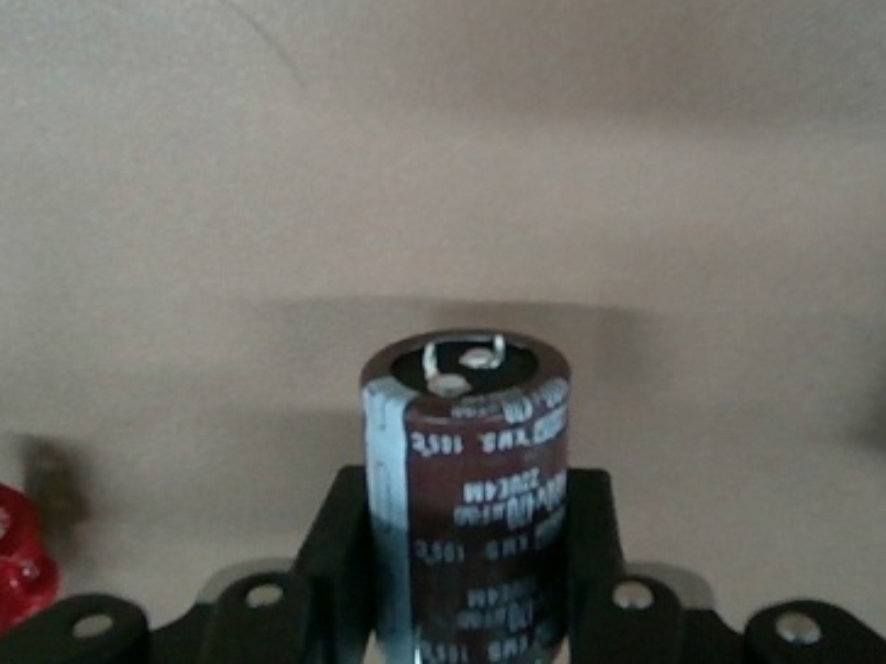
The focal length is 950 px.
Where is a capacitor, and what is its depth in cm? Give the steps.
Pixel: (467, 508)
Edge pixels: (369, 515), (565, 515)
Size in pixels = 565 - 369 = 196 px
Physical size ≈ 2.8 cm
Distance from the camera = focal length * physical size / size in pixels = 950 * 2.8 / 196 = 13.6 cm
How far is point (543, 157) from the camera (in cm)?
16.0
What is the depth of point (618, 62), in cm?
15.6
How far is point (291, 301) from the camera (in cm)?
16.7
